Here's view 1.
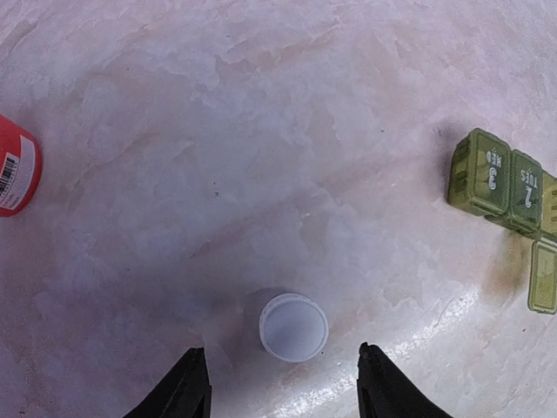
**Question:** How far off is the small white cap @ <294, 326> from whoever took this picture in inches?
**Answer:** 5.0

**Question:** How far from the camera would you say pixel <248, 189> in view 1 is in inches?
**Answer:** 5.6

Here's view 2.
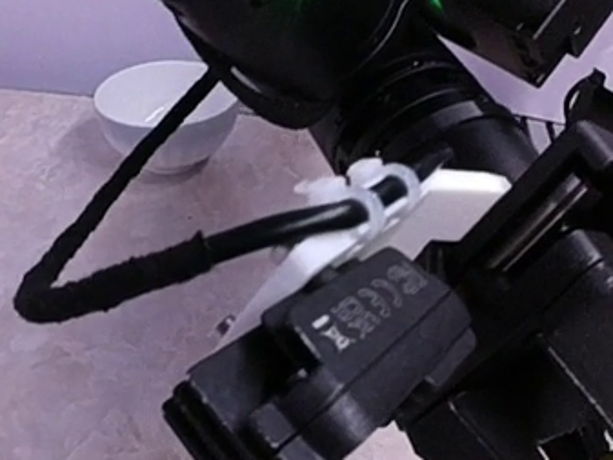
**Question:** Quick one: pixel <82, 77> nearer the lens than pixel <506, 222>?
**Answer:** No

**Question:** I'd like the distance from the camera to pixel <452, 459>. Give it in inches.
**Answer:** 5.8

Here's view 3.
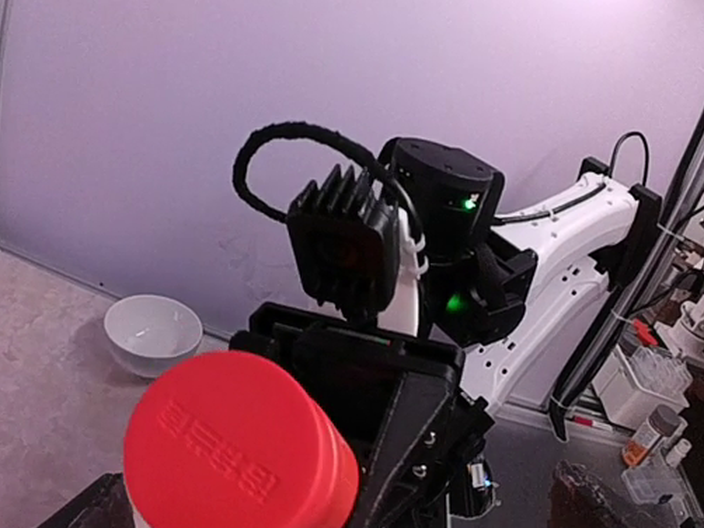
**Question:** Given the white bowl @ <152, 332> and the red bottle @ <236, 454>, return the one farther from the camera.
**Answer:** white bowl

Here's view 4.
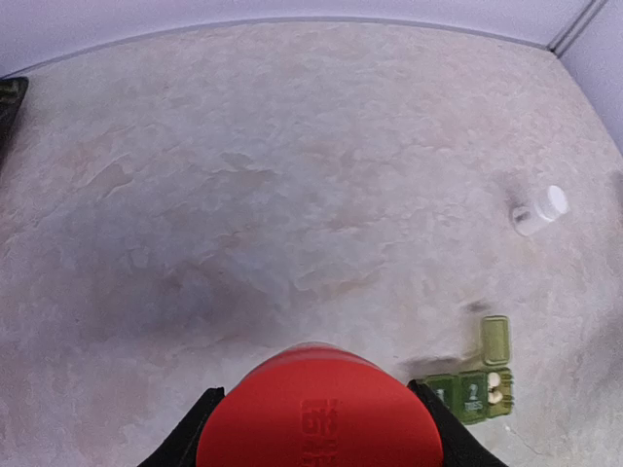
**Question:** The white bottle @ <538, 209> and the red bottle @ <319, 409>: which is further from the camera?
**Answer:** white bottle

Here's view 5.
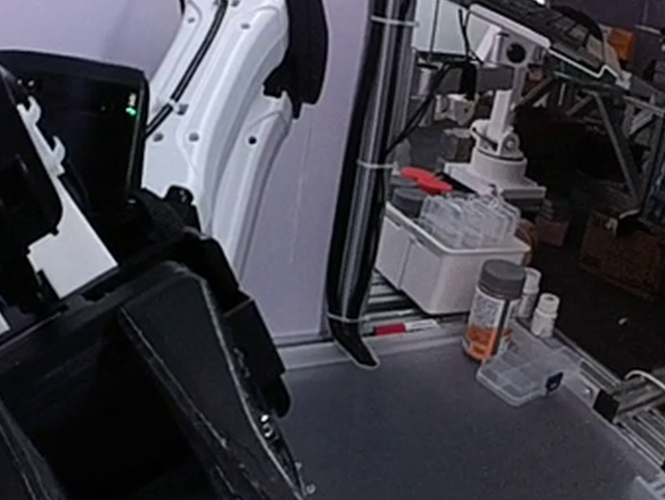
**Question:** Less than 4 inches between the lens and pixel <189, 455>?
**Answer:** No

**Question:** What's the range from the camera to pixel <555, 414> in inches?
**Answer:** 27.8

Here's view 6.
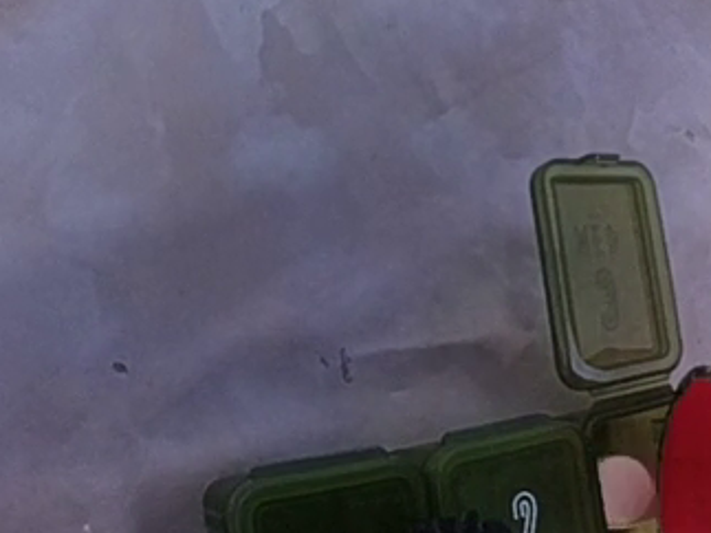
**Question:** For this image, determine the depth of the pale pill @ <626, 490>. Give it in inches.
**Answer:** 4.8

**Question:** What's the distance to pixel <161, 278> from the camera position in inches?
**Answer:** 4.7

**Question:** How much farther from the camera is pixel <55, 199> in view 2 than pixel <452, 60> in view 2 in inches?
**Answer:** 11.7

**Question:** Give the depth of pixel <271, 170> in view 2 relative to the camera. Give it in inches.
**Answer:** 21.3

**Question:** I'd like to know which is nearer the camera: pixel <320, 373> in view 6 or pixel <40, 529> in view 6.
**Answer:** pixel <40, 529> in view 6

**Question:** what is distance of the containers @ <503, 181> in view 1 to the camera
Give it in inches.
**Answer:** 5.0

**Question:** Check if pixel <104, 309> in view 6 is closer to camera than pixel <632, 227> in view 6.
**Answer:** Yes

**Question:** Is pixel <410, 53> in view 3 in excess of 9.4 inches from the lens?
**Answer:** Yes

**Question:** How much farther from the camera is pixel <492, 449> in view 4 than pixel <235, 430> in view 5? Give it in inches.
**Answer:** 4.1

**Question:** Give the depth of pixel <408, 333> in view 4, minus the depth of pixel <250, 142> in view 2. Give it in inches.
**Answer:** -12.5

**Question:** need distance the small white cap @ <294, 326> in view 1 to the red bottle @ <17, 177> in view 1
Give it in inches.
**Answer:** 6.1

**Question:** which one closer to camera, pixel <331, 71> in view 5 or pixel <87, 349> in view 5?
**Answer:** pixel <87, 349> in view 5

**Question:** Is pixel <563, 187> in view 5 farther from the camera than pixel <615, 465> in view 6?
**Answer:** Yes

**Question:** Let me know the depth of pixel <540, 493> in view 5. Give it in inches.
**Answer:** 23.1

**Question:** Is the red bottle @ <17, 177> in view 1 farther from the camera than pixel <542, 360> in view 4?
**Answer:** No

